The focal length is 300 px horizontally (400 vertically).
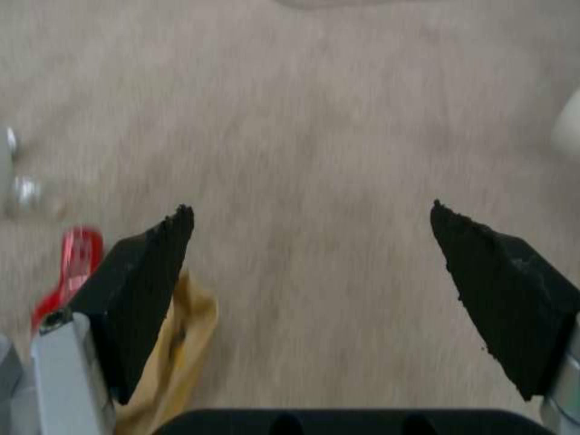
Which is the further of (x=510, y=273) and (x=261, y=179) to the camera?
(x=261, y=179)

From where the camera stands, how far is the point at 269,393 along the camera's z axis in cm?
35.7

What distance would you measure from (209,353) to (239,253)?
0.121 metres

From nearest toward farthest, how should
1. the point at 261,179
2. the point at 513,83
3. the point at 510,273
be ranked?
the point at 510,273, the point at 261,179, the point at 513,83

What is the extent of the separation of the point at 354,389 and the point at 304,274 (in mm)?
136

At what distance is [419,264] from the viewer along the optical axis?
1.438 ft

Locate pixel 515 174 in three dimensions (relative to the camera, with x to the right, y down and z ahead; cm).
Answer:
(40.1, -5.5, 52.2)

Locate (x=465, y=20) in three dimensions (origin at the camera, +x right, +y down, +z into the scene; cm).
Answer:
(47.8, -40.2, 80.2)

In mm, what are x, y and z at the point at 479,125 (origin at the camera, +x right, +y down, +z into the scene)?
(379, -137, 589)

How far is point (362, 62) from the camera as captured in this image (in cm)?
71.1

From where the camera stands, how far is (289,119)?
0.613 metres

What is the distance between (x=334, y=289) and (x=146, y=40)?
0.724m

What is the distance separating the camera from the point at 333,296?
41.6cm

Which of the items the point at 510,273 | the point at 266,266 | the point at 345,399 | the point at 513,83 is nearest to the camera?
the point at 510,273

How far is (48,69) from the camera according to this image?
72.4 cm

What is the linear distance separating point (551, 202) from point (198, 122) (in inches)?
25.77

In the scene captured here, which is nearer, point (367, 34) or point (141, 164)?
point (141, 164)

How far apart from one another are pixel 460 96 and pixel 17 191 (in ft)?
2.886

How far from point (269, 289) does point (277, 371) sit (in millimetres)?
89

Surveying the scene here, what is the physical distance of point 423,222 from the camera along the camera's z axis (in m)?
0.475

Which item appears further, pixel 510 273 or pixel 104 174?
pixel 104 174

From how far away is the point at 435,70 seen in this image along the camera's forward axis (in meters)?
0.686

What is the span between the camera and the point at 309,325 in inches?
15.61
